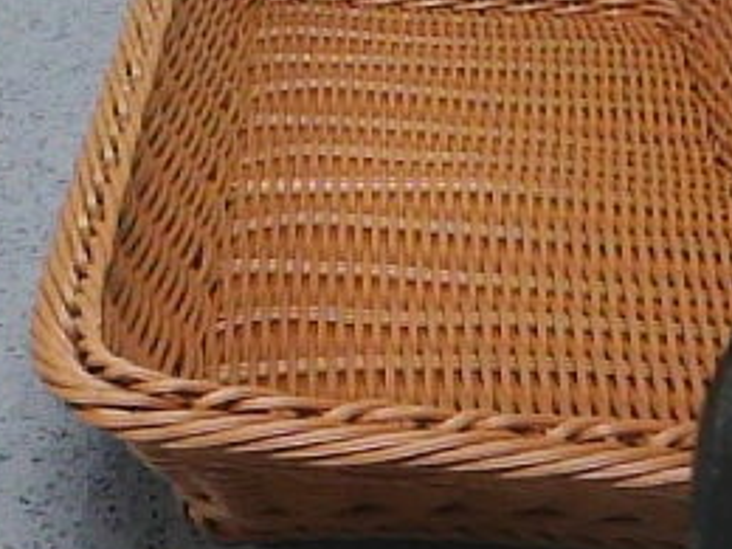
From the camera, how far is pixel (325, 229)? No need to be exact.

I'd estimate 43 cm.

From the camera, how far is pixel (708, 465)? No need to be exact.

I'd estimate 11 cm.

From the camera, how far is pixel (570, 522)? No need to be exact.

I'd estimate 32 cm.

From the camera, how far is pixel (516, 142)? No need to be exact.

I'd estimate 48 cm.

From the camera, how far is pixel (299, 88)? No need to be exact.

I'd estimate 50 cm.

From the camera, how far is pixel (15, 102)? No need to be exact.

I'd estimate 49 cm.

